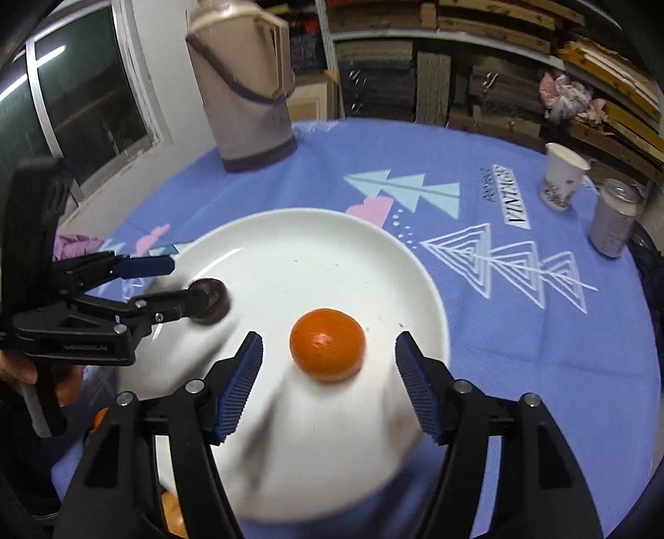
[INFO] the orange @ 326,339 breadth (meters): 0.045
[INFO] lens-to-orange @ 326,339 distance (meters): 0.140
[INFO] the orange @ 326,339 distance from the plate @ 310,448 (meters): 0.073
